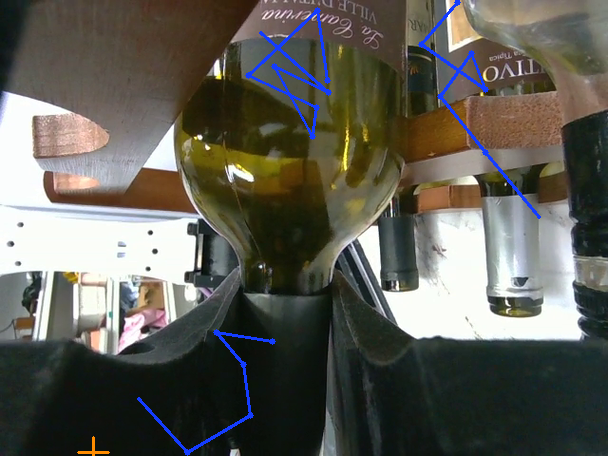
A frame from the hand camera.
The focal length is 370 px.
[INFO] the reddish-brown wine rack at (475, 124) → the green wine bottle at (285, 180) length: 2.5 in
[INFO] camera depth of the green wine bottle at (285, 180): 3.7 in
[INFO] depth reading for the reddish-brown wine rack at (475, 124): 4.4 in
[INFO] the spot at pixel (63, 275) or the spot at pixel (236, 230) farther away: the spot at pixel (63, 275)
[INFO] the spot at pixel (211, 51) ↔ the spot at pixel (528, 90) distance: 7.2 in
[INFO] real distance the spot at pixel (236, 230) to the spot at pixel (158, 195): 7.3 in
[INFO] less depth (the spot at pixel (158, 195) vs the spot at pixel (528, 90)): the spot at pixel (528, 90)
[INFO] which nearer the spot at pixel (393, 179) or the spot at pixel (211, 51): the spot at pixel (211, 51)
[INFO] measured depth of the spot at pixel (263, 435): 4.1 in
